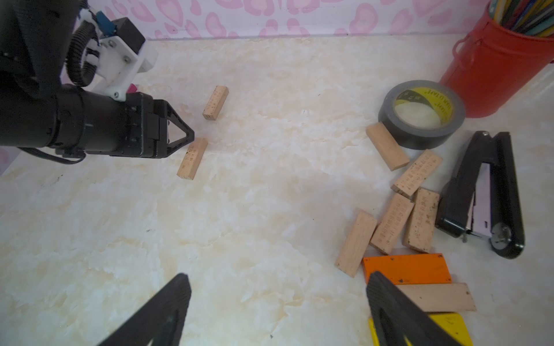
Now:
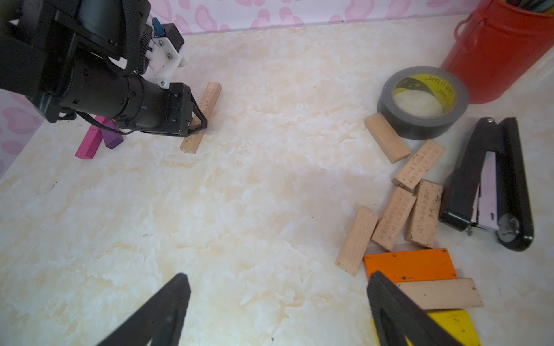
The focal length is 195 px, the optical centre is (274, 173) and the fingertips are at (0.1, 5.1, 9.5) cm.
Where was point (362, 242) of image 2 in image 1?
[361, 245]
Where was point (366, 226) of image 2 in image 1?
[365, 229]
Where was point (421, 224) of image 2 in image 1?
[418, 230]
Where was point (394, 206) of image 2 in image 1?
[392, 211]
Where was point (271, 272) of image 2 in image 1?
[271, 271]
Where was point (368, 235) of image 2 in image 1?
[367, 238]
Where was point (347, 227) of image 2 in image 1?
[347, 230]
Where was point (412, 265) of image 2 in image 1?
[409, 269]
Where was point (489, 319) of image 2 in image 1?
[481, 323]
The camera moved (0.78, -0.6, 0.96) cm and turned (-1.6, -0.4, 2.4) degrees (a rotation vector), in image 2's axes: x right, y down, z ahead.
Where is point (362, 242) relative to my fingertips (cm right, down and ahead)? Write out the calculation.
Same point in image 1: (361, 245)
Lens distortion: small
Corrected for the turn = (361, 245) rotated by (1.6, 0.4, -2.4) degrees = (365, 235)
Shift in y = 235 - 242 = -7 px, too small to triangulate
Depth ≈ 23.8 cm
Right of the camera ≈ 10.8 cm
Down from the camera ≈ 8.0 cm
Offset = (right, down, depth) - fingertips = (10.8, 8.0, 23.8) - (0.1, 5.1, 9.5) = (10.7, 2.9, 14.3) cm
Would the fingertips close on that exact spot? no
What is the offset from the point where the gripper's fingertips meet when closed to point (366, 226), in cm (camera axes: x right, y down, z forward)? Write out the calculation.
Same point in image 1: (365, 229)
Lens distortion: small
Corrected for the turn = (365, 229) rotated by (1.6, 0.4, -2.4) degrees = (368, 219)
Shift in y = 219 - 226 = -7 px, too small to triangulate
Depth ≈ 24.4 cm
Right of the camera ≈ 11.6 cm
Down from the camera ≈ 6.2 cm
Offset = (right, down, depth) - fingertips = (11.6, 6.2, 24.4) - (0.1, 5.1, 9.5) = (11.5, 1.1, 14.9) cm
Would the fingertips close on that exact spot? no
